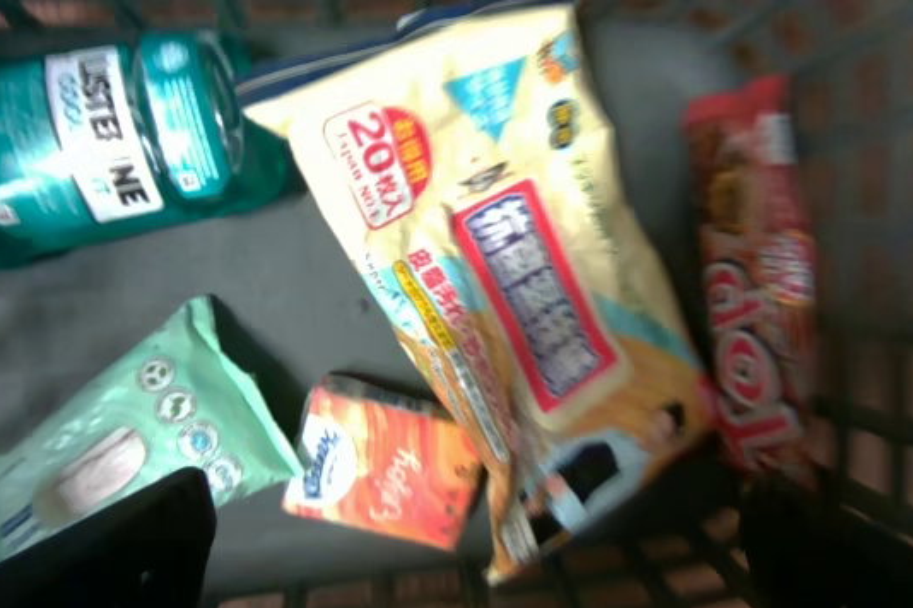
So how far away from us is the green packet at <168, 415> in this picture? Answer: About 20.5 centimeters.
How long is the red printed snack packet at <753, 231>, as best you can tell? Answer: About 15.4 centimeters.
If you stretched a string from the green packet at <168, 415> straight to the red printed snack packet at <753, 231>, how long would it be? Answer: About 23.9 centimeters.
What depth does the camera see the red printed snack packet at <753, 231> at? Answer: About 22.4 centimeters.
